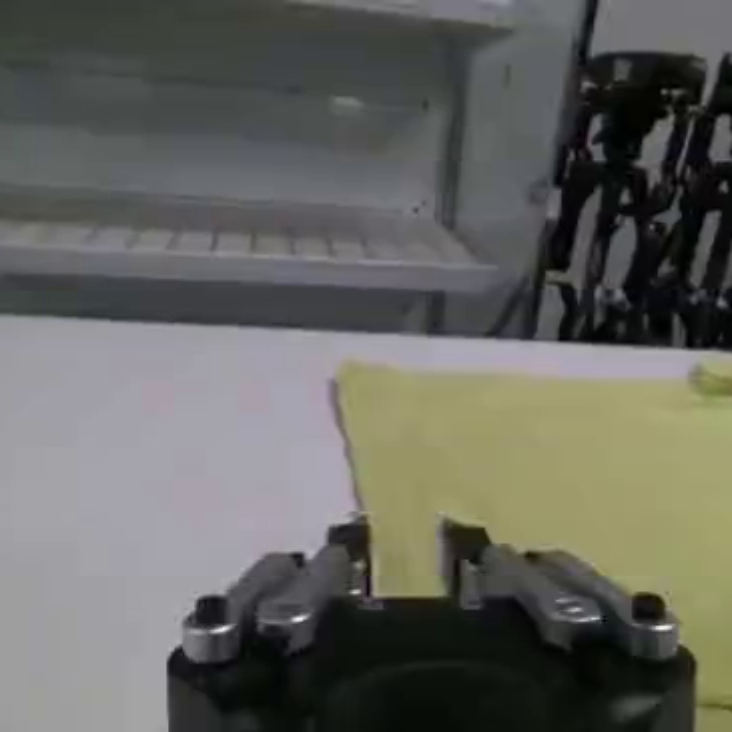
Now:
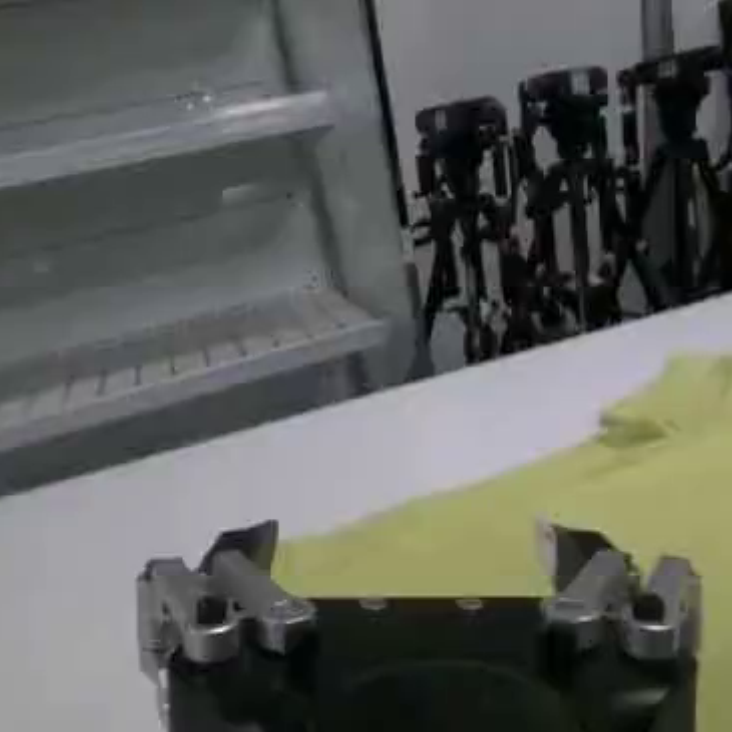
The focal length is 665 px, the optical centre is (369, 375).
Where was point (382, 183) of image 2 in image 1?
[550, 115]
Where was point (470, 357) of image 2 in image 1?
[563, 336]
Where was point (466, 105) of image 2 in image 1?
[662, 59]
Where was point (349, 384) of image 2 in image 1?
[424, 322]
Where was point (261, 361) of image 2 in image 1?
[347, 269]
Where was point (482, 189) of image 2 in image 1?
[639, 162]
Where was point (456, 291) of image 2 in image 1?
[565, 266]
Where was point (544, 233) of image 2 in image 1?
[688, 233]
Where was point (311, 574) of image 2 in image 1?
[404, 538]
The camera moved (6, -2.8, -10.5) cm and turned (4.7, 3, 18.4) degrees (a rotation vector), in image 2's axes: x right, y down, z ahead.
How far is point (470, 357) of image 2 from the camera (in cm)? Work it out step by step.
Same point in image 1: (563, 336)
Lens distortion: small
Corrected for the turn = (563, 336) rotated by (-4.7, -3, -18.4) degrees = (512, 337)
Parallax in x = 512 - 470 = 42 px
Pixels from centre = 512 - 369 = 143 px
Depth = (focal length * move right - pixels from centre * move ahead) / parallax = (665 * 6 - 143 * (-10.5)) / 42 = (3990 - (-1501.5)) / 42 = 5491.5 / 42 = 130.8 cm
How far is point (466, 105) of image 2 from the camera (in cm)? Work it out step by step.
Same point in image 1: (662, 59)
Lens distortion: small
Corrected for the turn = (662, 59) rotated by (-4.7, -3, -18.4) degrees = (513, 62)
Parallax in x = 513 - 466 = 47 px
Pixels from centre = 513 - 369 = 144 px
Depth = (focal length * move right - pixels from centre * move ahead) / parallax = (665 * 6 - 144 * (-10.5)) / 47 = (3990 - (-1512)) / 47 = 5502 / 47 = 117.1 cm
